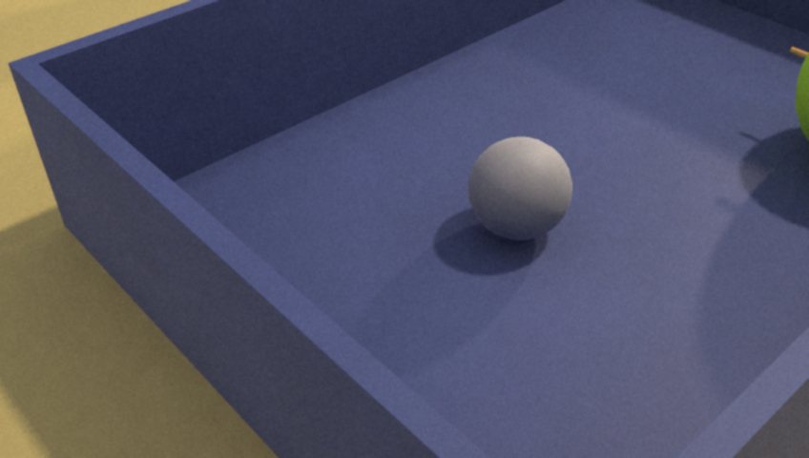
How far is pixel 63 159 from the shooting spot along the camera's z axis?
299 millimetres

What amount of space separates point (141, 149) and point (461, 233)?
0.441ft

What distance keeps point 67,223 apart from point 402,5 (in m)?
0.183

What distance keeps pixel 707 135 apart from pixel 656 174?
0.139ft

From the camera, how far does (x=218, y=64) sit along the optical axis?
0.351m

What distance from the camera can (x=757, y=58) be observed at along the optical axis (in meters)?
0.442

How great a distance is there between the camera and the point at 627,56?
44.5 cm

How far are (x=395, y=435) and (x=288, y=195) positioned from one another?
0.187 metres

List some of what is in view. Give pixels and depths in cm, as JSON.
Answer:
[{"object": "ball", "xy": [520, 188], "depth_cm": 30.7}]

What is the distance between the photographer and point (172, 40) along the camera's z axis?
1.083ft

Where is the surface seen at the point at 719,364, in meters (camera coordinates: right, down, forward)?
(0.106, 0.045, 0.285)

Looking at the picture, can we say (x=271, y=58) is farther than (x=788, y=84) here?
No

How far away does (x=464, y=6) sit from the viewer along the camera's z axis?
1.435 feet

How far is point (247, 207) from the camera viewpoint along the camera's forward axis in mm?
350

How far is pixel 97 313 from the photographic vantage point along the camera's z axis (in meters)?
0.309

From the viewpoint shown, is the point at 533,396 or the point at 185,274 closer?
the point at 185,274

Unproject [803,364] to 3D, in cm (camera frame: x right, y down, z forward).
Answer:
(9.0, 3.1, 19.1)

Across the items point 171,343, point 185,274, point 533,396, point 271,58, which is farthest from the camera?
point 271,58
